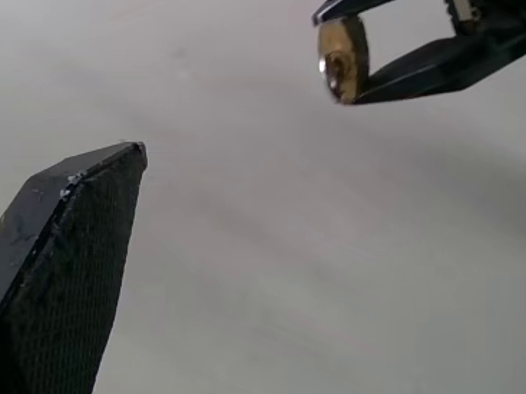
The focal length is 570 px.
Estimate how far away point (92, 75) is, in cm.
25.3
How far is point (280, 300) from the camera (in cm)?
20.7
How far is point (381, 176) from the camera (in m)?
0.28
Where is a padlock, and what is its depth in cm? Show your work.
Pixel: (341, 59)
Opposite edges: (341, 18), (347, 104)
Span in the image = √((347 − 341)² + (104 − 18)²) = 86 px
Actual span ≈ 2.6 cm
Depth = focal length × actual span ÷ span in the image = 570 × 2.6 ÷ 86 = 17.2 cm
